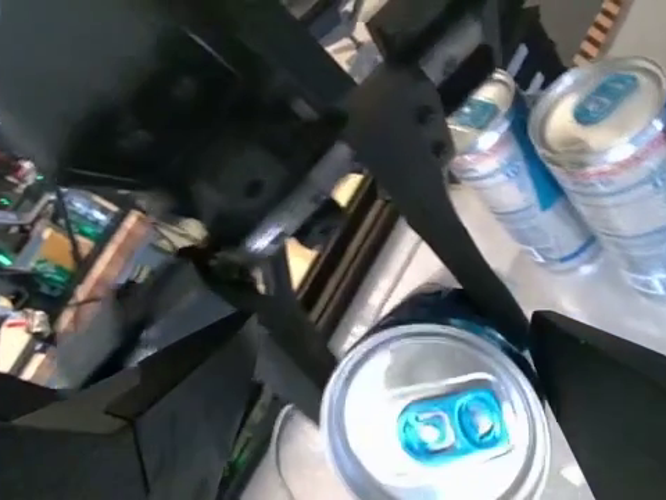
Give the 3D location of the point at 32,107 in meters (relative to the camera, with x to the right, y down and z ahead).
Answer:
(-0.068, -0.032, 0.105)

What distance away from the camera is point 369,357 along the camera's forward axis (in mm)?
108

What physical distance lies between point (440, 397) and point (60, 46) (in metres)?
0.116

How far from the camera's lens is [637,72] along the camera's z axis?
165 millimetres

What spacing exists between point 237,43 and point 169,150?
0.036 metres

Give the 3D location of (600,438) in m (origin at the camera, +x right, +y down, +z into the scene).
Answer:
(0.049, 0.034, 0.078)

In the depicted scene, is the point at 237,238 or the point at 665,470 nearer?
the point at 665,470

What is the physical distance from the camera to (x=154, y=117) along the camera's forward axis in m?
0.122

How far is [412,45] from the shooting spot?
0.135m

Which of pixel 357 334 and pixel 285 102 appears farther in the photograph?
pixel 357 334

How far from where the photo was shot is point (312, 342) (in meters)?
0.150

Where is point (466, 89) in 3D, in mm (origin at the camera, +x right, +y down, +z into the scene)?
(48, -58, 159)

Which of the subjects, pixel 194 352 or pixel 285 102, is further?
pixel 285 102

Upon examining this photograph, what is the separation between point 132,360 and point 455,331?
0.333 feet

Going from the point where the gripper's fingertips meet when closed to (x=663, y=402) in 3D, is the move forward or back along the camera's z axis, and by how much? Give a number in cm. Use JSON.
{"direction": "back", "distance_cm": 4.5}

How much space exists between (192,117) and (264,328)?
0.066m

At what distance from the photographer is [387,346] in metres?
0.104

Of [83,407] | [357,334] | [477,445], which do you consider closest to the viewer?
[83,407]

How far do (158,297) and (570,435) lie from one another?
0.389 feet

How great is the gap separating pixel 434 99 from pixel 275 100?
0.049 m

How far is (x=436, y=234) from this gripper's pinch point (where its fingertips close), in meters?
0.033

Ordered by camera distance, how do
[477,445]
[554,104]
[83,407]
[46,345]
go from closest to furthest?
[83,407], [477,445], [554,104], [46,345]

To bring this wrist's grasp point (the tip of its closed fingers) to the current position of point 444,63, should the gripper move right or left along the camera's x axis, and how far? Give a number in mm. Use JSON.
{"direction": "right", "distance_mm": 20}

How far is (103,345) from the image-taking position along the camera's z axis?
144 mm

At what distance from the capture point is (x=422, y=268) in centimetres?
40.0

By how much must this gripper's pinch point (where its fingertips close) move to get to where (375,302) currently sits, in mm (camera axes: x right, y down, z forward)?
(24, 29, 314)

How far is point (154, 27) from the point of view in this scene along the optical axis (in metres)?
0.104
